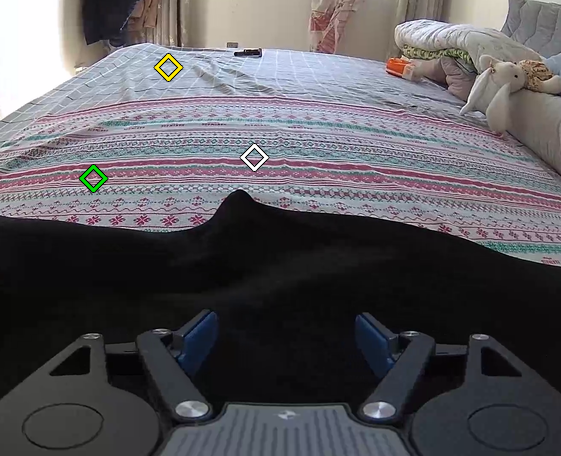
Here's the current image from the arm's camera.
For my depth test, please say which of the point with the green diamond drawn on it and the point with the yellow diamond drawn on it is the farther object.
point with the yellow diamond drawn on it
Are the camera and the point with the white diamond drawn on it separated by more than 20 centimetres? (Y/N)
Y
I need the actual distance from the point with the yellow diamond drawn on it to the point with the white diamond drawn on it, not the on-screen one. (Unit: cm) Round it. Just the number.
78
